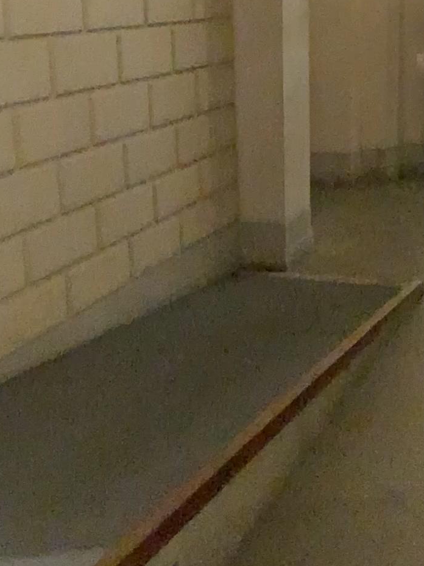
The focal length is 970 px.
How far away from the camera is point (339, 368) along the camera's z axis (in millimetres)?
4541

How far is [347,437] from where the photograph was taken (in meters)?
4.26

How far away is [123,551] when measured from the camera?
264 cm

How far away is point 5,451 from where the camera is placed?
11.4ft

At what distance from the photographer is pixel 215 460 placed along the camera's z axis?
10.6 ft

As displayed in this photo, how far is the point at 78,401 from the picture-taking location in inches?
157

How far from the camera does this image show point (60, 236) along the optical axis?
4.60 m

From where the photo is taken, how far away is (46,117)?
4.39 m
